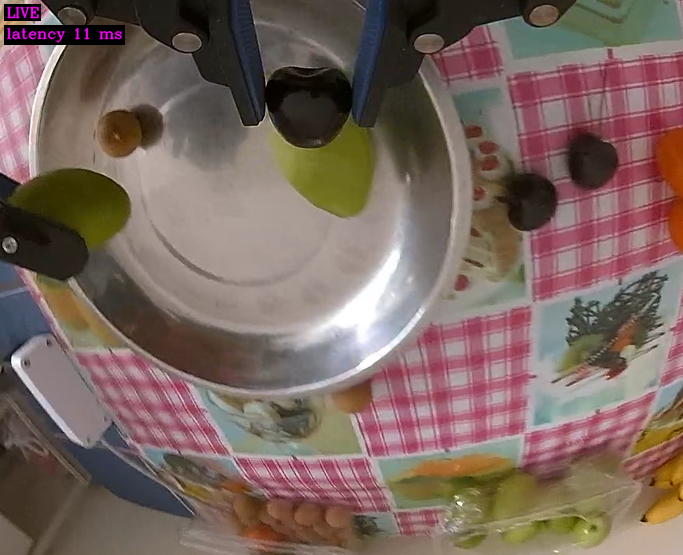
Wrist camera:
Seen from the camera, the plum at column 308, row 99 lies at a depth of 4 in.
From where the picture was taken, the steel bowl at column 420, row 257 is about 7 in away.
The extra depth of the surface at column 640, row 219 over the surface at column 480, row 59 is 1 in.
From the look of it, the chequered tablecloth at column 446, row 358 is 9 in from the camera.
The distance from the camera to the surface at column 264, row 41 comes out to 6 in.
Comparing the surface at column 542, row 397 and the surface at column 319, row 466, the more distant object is the surface at column 319, row 466.
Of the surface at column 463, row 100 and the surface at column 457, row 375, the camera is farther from the surface at column 457, row 375.
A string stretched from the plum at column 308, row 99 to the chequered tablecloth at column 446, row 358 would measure 7 in.
